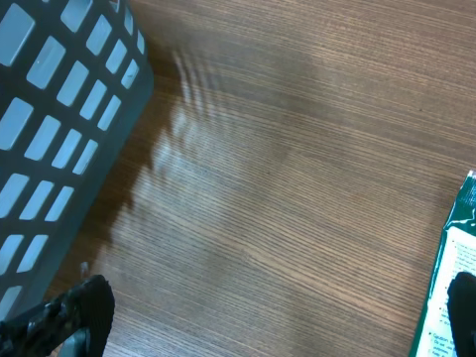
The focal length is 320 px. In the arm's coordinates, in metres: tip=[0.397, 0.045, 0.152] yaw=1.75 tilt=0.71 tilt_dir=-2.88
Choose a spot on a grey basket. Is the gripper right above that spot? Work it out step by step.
Grey basket: pixel (59, 74)
Where the gripper would land: (294, 274)
Gap right in the picture ≈ -0.131 m
Gap up in the picture ≈ 0.110 m
Picture right, in the arm's axes = (cos(yaw), sin(yaw)) = (cos(1.75), sin(1.75)) = (-0.178, 0.984)
Picture up, in the arm's axes = (-sin(yaw), cos(yaw)) = (-0.984, -0.178)
Move = gap right · picture right + gap up · picture up = -0.131 · (-0.178, 0.984) + 0.110 · (-0.984, -0.178) = (-0.085, -0.148) m
Goal = tip + move = (0.397, 0.045) + (-0.085, -0.148) = (0.312, -0.103) m
Distance to move = √((-0.085)² + (-0.148)²) = 0.171 m
Lined up (within 0.02 m)? 0.171 ≥ 0.02, so no
